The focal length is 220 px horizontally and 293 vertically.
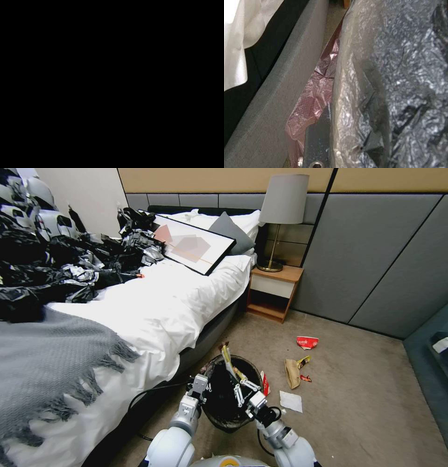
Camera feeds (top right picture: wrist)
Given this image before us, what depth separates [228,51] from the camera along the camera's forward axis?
31.7 centimetres

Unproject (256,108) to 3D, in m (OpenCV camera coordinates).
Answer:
(-0.202, 0.046, 0.531)

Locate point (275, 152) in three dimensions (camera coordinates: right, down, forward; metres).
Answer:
(-0.176, 0.147, 0.601)

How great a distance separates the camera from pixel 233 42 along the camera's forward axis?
32.2cm

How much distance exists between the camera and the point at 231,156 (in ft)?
1.522

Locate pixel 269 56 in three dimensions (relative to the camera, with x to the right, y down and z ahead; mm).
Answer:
(-176, -53, 557)

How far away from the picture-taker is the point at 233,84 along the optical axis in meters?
0.350

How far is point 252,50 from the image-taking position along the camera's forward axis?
1.609ft

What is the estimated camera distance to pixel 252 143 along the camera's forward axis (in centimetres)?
51.7

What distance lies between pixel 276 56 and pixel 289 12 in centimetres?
10.6

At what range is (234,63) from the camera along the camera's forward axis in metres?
0.337

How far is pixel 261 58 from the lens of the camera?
1.726ft

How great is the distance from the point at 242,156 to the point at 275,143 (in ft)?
0.391

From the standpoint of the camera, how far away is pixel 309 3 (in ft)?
2.466
